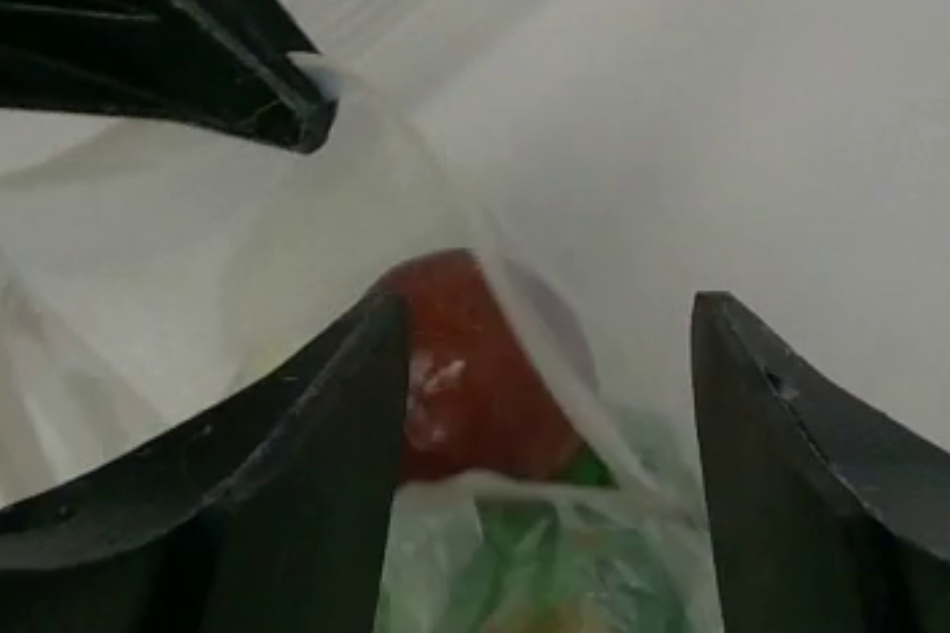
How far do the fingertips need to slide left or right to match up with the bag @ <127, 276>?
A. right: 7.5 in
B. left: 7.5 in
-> B
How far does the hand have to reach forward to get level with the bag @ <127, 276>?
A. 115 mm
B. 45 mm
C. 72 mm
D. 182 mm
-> D
